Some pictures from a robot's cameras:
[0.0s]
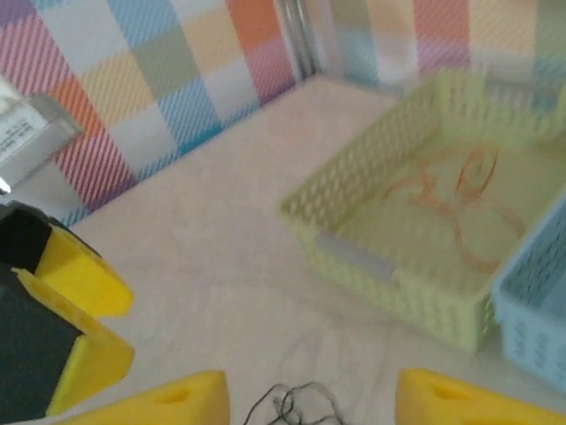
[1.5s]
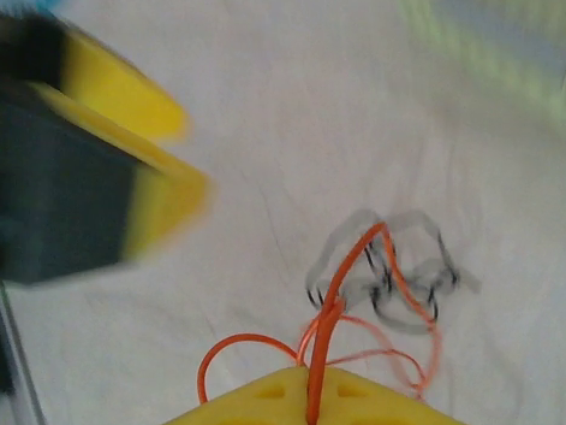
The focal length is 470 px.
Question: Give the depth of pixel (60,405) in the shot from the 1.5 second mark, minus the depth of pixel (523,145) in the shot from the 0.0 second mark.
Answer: -170 mm

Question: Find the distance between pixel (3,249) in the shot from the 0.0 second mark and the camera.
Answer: 248 mm

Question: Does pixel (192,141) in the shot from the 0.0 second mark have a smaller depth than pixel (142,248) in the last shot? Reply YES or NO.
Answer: NO

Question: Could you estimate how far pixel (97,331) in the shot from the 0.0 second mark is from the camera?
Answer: 201 mm

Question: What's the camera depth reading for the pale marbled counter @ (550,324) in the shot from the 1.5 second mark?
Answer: 239 mm

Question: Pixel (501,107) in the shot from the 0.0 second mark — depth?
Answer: 519 mm

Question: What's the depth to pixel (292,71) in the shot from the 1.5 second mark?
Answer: 366 mm

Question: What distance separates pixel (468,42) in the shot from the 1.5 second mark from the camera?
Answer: 271 mm

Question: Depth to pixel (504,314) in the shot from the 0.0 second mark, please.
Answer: 311 mm

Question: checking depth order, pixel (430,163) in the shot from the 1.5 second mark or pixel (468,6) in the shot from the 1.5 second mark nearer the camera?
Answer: pixel (468,6) in the shot from the 1.5 second mark

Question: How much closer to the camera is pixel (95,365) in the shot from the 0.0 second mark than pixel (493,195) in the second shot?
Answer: 78 mm

